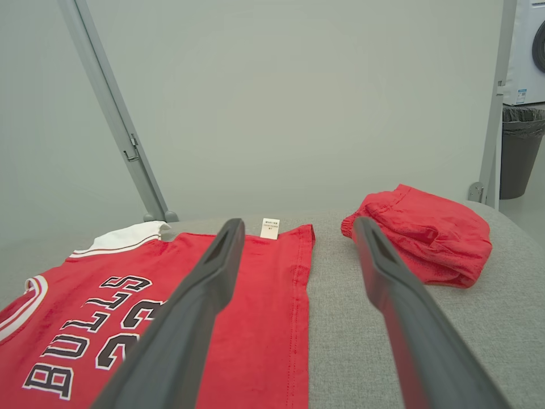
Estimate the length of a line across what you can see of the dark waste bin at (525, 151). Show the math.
Physical size ≈ 33.5 cm
Opposite edges: (524, 191), (527, 107)
Size in the image = √((527 - 524)² + (191 - 107)²) = 84 px
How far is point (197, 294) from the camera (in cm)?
7.6
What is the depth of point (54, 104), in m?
0.735
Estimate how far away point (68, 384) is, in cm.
25.1
